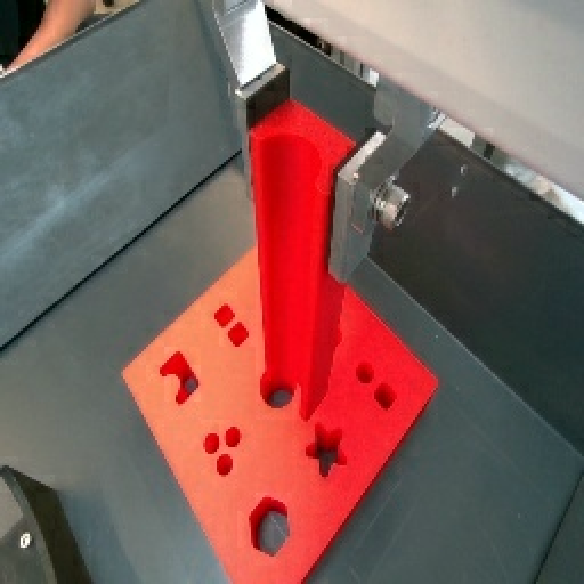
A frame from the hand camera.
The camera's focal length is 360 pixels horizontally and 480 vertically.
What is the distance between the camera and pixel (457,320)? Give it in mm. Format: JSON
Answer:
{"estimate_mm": 399}
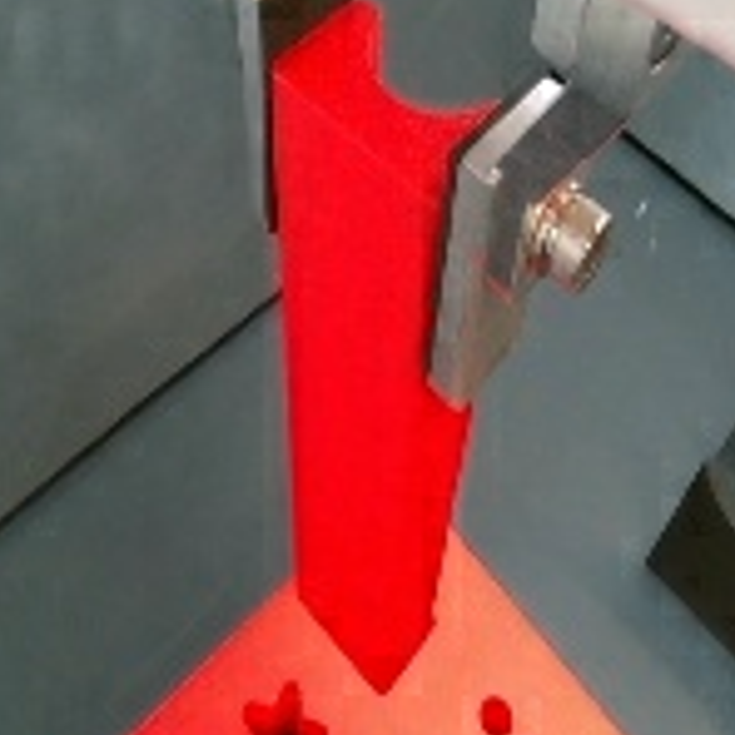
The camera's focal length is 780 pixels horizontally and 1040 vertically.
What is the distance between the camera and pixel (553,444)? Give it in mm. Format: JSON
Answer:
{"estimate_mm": 468}
